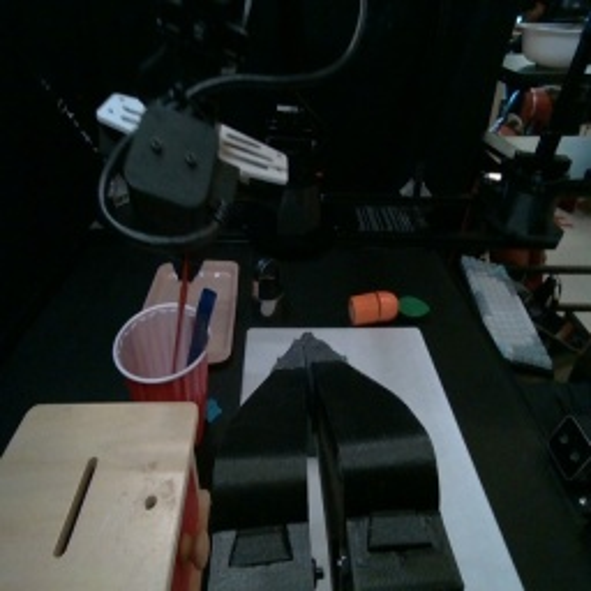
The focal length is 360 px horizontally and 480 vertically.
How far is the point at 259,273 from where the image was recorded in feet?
1.914

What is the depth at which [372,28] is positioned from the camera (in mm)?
800
